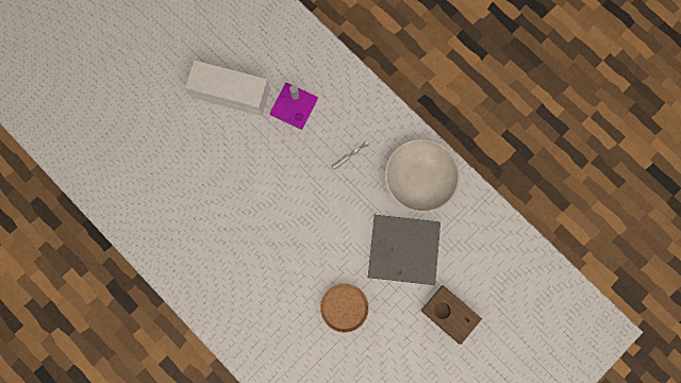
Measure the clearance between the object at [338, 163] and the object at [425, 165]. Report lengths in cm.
5.1 cm
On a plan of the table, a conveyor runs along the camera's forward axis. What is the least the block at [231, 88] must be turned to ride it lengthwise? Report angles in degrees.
77 degrees
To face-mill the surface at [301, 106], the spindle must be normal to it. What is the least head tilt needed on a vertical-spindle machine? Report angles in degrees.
0 degrees
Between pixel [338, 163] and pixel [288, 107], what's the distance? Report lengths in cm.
13.0 cm
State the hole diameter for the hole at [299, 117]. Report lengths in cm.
1.5 cm
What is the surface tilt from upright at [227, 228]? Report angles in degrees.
90 degrees
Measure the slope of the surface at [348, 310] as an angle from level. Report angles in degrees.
0 degrees
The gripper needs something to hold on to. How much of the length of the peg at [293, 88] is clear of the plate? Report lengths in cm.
3.6 cm
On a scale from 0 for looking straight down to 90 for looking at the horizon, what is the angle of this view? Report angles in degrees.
11 degrees
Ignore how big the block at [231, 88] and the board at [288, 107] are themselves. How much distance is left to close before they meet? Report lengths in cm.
1.2 cm
